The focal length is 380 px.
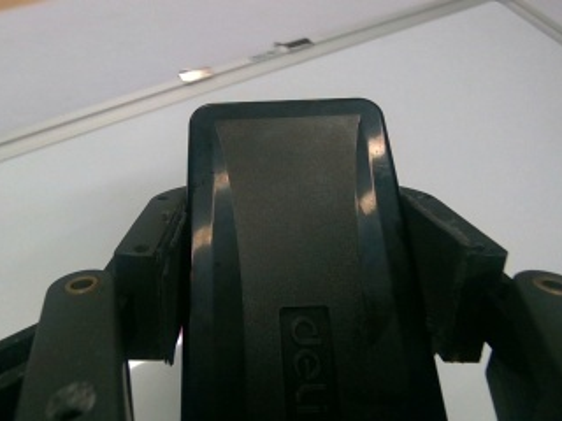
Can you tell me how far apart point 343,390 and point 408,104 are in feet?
0.72

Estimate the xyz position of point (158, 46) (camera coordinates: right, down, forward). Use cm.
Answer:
(-8.4, -11.4, 25.5)

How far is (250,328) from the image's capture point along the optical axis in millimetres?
72

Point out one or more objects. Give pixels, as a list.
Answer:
- black eraser [290, 264]

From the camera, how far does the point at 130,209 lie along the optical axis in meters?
0.18

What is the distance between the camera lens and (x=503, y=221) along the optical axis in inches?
8.22

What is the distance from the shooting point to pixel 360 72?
26.2 centimetres

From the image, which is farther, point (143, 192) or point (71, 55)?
point (71, 55)

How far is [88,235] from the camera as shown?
6.72 inches

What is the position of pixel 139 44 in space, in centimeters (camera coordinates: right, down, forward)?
(-9.8, -11.5, 25.4)

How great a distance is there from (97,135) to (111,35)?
0.325ft

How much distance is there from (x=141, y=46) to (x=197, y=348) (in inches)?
9.59

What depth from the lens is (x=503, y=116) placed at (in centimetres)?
25.6

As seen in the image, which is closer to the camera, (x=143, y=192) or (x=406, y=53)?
(x=143, y=192)

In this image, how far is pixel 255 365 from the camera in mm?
69

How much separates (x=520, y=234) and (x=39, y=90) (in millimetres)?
284

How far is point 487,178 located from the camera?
224mm

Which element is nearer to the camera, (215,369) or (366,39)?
(215,369)
